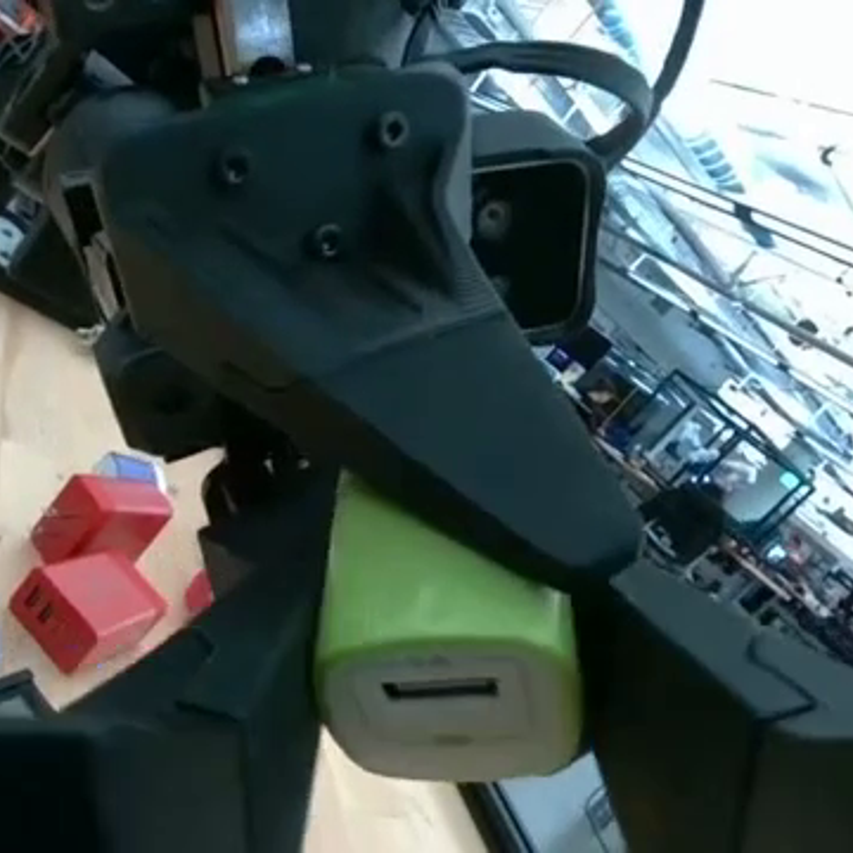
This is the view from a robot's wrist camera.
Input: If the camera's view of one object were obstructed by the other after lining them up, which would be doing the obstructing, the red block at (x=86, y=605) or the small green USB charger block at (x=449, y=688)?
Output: the small green USB charger block
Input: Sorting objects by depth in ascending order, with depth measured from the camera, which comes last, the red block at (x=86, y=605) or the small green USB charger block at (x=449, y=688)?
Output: the red block
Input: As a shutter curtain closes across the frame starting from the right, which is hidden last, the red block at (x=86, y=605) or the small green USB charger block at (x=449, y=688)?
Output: the red block
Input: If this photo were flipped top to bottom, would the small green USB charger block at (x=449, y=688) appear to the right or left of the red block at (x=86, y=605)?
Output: right
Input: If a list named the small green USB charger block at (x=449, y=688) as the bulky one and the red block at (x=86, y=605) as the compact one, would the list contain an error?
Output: yes
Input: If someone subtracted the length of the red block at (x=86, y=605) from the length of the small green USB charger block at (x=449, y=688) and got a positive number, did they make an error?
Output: yes
